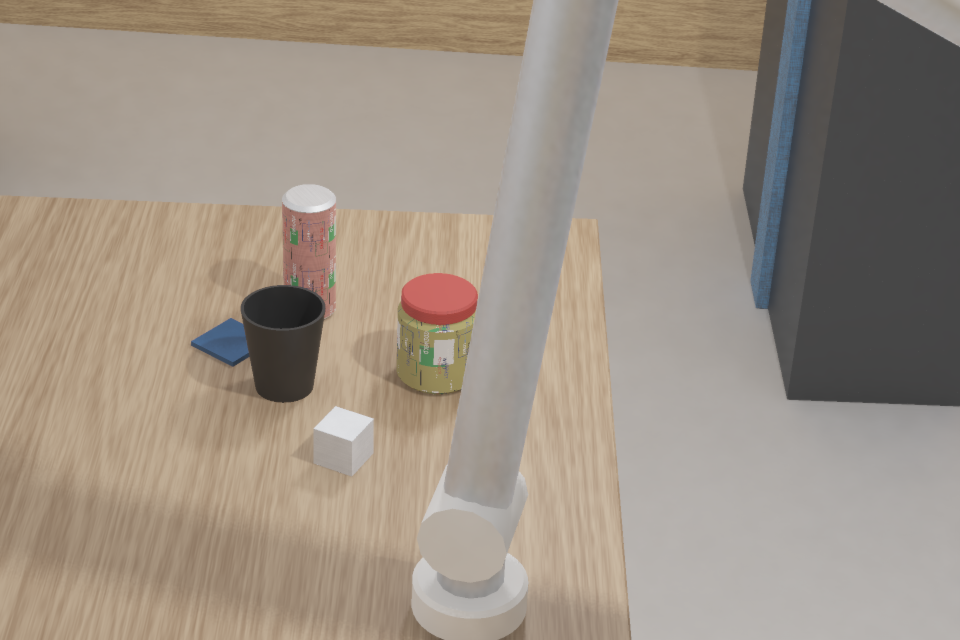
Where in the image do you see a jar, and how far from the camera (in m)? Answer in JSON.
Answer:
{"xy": [435, 332], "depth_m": 1.837}

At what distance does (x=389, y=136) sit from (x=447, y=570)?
2.54m

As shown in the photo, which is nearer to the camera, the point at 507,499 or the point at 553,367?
the point at 507,499

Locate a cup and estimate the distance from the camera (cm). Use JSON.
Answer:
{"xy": [283, 340], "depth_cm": 181.0}

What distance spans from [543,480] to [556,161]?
490 mm

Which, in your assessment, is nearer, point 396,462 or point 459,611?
point 459,611

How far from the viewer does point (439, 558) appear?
1552 mm

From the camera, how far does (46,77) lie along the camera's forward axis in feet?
13.76

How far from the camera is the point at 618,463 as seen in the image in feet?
10.24

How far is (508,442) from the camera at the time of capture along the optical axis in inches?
59.00

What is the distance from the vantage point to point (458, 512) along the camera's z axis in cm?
152.3

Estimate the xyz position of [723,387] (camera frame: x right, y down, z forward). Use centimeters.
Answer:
(41.1, 11.4, 331.2)

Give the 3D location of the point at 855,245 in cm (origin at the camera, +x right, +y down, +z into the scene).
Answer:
(59.7, -11.8, 312.1)

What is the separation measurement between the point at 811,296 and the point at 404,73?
1.40 m

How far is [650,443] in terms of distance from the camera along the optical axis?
3.17 meters

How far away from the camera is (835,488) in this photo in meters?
3.09

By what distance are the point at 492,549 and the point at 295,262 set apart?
0.51 metres

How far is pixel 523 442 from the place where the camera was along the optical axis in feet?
4.99

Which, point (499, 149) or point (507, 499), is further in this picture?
point (499, 149)
